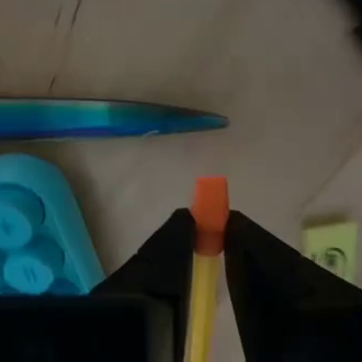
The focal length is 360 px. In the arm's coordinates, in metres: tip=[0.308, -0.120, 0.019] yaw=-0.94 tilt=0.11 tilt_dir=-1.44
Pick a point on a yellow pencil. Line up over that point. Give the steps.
Yellow pencil: at (203, 263)
Where the gripper would land: (212, 229)
Offset right in the image ≈ -0.003 m
Offset up in the image ≈ -0.006 m
Image right, in the arm's axes = (cos(yaw), sin(yaw)) = (cos(-0.94), sin(-0.94)) = (0.590, -0.808)
Image up, in the arm's axes = (-sin(yaw), cos(yaw)) = (0.808, 0.590)
Move = offset right × image right + offset up × image up = -0.003 × (0.590, -0.808) + (-0.006) × (0.808, 0.590) = (-0.007, -0.001) m
Target = tip + move = (0.308, -0.120) + (-0.007, -0.001) = (0.301, -0.121) m
Length of the move = √((-0.007)² + (-0.001)²) = 0.007 m
Lined up before moving (within 0.02 m)? 0.007 < 0.02, so yes
